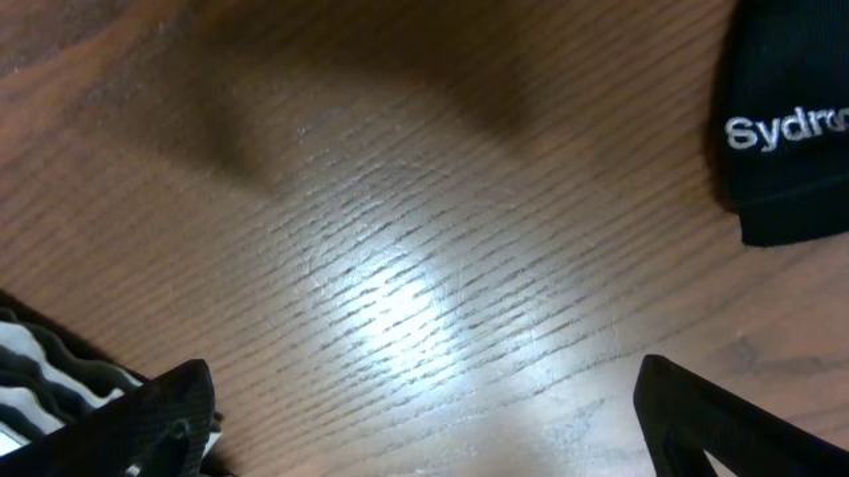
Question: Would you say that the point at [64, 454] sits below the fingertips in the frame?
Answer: Yes.

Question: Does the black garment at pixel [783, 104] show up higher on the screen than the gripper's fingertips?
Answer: Yes.

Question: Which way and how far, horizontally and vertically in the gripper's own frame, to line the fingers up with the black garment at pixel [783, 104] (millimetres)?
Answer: Move the gripper 100 millimetres right and 56 millimetres up.

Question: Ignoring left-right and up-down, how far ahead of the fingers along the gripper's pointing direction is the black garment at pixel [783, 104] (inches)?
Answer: About 2.0 inches along the axis.

